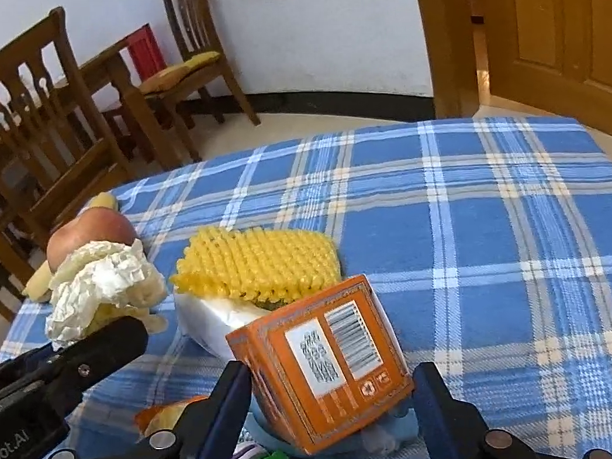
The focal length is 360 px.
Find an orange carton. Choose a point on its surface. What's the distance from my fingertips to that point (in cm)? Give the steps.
Where the fingertips would meet: pixel (337, 376), depth ≈ 12.9 cm
Orange carton: pixel (324, 360), depth ≈ 11.1 cm
Forward = object depth - fingertip depth = 11.1 - 12.9 = -1.8 cm
Right of the fingertips ≈ -0.4 cm
Down from the fingertips ≈ -1.0 cm
Distance = √(forward² + right² + down²) = √((-1.8)² + (-0.4)² + (-1.0)²) = 2.1 cm
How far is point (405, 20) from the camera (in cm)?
100.0
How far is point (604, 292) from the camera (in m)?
0.148
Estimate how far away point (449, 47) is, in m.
0.999
